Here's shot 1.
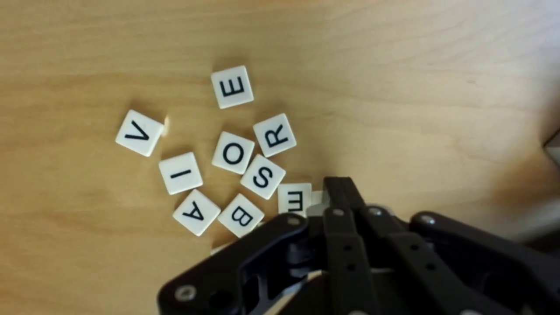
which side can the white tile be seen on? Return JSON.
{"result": "left"}
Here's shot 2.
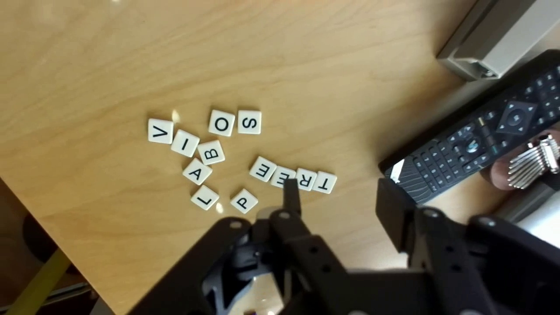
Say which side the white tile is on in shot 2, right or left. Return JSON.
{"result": "left"}
